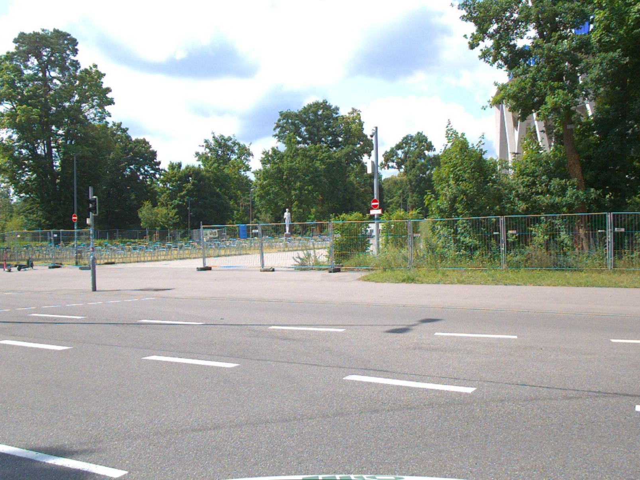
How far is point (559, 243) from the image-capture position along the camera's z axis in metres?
25.9

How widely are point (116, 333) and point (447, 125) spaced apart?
776 inches

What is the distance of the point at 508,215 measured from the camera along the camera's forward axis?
24707 mm

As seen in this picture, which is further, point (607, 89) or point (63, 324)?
point (607, 89)

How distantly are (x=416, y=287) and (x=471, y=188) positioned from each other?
6.59 m

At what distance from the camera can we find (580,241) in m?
24.1

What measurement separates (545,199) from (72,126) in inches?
2039

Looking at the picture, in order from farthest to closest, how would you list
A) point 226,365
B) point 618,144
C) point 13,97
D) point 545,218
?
point 13,97
point 545,218
point 618,144
point 226,365

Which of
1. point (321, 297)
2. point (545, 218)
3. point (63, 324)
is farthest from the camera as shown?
point (545, 218)

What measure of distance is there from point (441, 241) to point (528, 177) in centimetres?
414

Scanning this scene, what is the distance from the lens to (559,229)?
2557 cm

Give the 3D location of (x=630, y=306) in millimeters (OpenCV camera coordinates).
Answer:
(6946, 1414, 14482)

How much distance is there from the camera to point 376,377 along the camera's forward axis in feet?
23.7

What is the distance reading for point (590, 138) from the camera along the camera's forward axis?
78.9ft

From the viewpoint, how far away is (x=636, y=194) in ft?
84.0

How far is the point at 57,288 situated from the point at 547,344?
19.4 m

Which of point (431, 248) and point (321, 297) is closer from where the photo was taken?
point (321, 297)

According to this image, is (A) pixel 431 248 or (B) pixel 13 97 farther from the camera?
(B) pixel 13 97

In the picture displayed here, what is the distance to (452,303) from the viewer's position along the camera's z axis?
15.8m

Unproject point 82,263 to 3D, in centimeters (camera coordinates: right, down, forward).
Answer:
(-1374, 129, 3736)

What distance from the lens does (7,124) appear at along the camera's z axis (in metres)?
59.6

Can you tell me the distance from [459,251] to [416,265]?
5.63ft

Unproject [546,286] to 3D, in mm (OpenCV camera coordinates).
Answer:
(6575, 1277, 18737)
